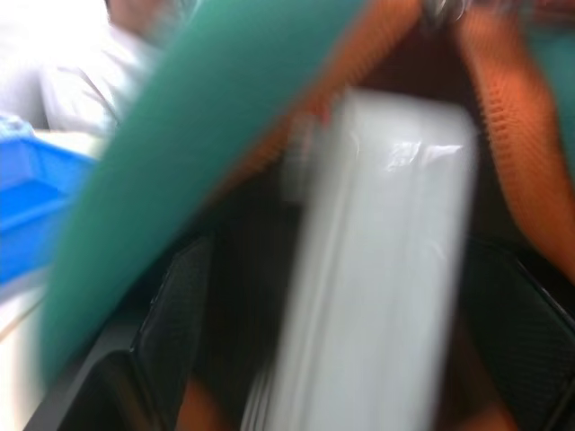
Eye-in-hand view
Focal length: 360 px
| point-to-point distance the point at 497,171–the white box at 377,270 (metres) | 0.031 |
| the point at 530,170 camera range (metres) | 0.065 |
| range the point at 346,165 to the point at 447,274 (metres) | 0.028 |
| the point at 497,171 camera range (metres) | 0.068 |
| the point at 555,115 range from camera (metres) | 0.064 |
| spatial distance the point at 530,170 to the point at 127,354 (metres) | 0.077 |
